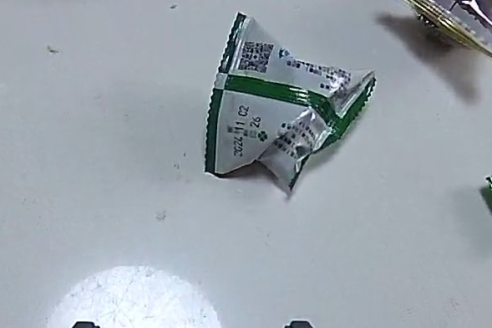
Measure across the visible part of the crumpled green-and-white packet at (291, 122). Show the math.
Actual span ~ 5.5 cm
Opposite edges: (212, 87), (334, 142)
Span in pixels = sqrt((334 - 212)**2 + (142 - 87)**2) = 134 px
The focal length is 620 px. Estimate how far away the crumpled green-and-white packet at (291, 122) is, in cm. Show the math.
Depth = focal length * actual span / span in pixels = 620 * 5.5 / 134 = 25.4 cm
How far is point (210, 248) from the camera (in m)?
0.244
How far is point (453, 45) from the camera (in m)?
0.298
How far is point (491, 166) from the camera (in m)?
0.270
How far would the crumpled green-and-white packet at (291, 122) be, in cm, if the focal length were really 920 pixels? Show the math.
Depth = focal length * actual span / span in pixels = 920 * 5.5 / 134 = 37.8 cm
